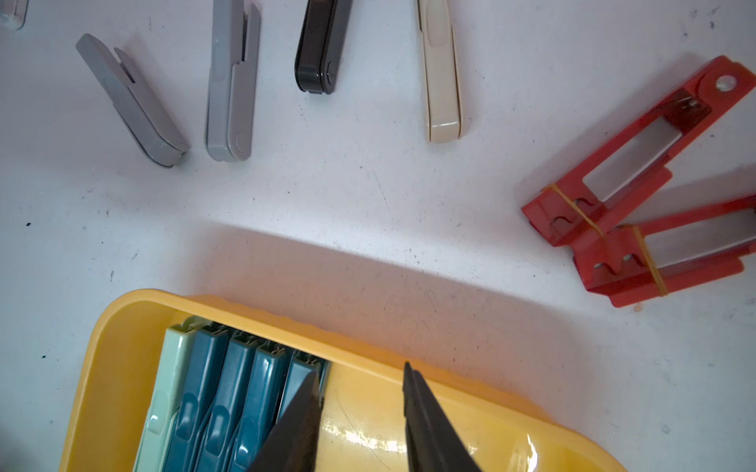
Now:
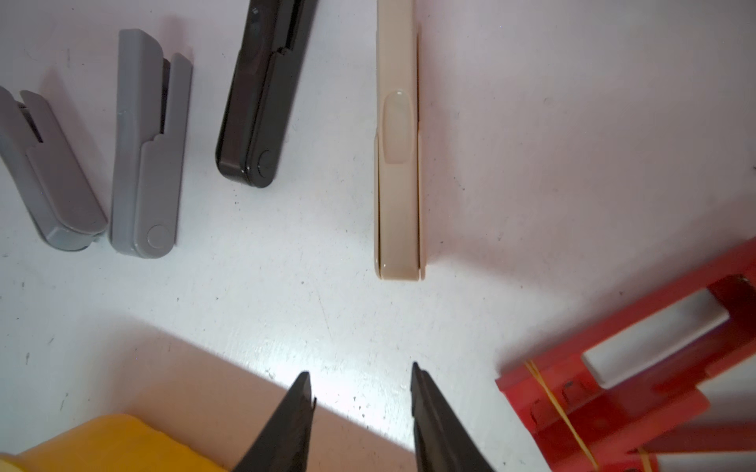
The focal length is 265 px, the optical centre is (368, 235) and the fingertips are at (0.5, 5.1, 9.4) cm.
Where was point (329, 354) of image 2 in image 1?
[387, 219]
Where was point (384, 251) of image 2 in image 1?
[433, 111]
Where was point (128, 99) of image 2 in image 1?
[221, 32]
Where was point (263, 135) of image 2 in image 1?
[330, 49]
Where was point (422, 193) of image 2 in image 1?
[458, 68]
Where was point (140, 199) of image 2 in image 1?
[231, 108]
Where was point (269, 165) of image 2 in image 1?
[333, 75]
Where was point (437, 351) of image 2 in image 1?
[473, 200]
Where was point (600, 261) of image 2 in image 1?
[588, 113]
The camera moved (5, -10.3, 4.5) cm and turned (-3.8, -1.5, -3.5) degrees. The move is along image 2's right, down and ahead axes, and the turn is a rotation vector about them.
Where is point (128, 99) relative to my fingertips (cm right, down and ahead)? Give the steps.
Same point in image 1: (221, 32)
Lens distortion: small
Without the rotation = (221, 32) rotated by (3.8, 1.5, 3.5) degrees = (236, -3)
Disparity in x = 236 - 128 = 108 px
Pixels from centre = 236 - 368 = -132 px
Depth = (focal length * move right - pixels from centre * move ahead) / disparity = (265 * 5 - (-132) * 4.5) / 108 = (1325 - (-594)) / 108 = 1919 / 108 = 17.8 cm
Right of the camera ≈ -16.2 cm
Down from the camera ≈ -8.5 cm
Offset = (right, down, depth) - fingertips = (-16.2, -8.5, 17.8) - (0.5, 5.1, 9.4) = (-16.7, -13.6, 8.4) cm
Would closing now pinch that exact spot? no
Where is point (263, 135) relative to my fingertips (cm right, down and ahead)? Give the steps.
Same point in image 1: (330, 49)
Lens distortion: small, but non-square pixels can throw off triangulation
Depth ≈ 16.9 cm
Right of the camera ≈ -6.7 cm
Down from the camera ≈ -5.9 cm
Offset = (right, down, depth) - fingertips = (-6.7, -5.9, 16.9) - (0.5, 5.1, 9.4) = (-7.2, -11.0, 7.5) cm
Would closing now pinch that exact spot? no
